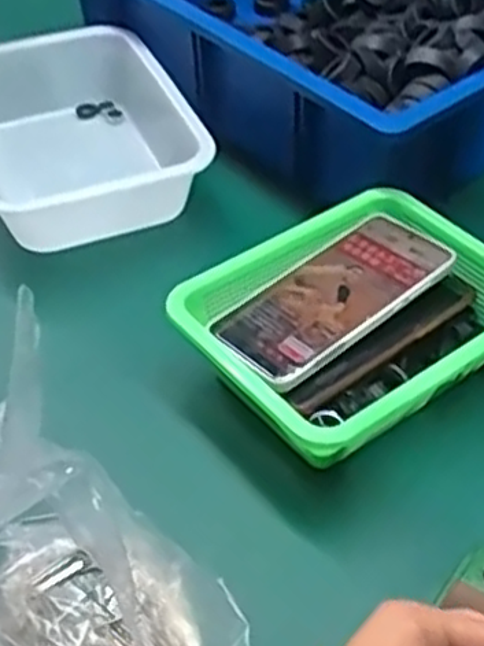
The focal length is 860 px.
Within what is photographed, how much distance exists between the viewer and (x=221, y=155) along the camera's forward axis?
695 mm

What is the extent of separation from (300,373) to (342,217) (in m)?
0.140

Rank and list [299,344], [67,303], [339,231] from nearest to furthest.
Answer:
1. [299,344]
2. [339,231]
3. [67,303]

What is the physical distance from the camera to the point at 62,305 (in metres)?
0.726

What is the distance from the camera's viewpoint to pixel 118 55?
81.3 cm

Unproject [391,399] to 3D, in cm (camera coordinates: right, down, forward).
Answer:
(8.5, 4.4, 48.7)

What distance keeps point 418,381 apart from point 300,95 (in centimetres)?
26.5

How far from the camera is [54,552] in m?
0.463

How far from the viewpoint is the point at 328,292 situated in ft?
1.879

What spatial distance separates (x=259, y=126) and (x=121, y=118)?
168 mm

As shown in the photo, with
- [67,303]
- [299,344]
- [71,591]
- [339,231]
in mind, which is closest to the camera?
[71,591]

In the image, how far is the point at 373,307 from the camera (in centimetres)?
55.0

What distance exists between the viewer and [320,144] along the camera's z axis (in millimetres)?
675

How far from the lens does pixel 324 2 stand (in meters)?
0.896

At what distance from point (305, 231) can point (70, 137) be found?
304 mm

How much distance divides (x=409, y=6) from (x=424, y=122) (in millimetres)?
256

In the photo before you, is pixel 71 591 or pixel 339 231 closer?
pixel 71 591

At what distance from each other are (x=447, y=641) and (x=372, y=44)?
20.42 inches

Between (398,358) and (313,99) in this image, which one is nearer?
(398,358)

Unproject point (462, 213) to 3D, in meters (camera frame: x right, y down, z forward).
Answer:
(0.192, -0.095, 0.755)

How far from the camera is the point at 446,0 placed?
2.602 ft

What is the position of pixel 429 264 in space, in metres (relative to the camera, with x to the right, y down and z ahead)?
(0.128, -0.039, 0.586)

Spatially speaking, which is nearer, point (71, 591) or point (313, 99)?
point (71, 591)
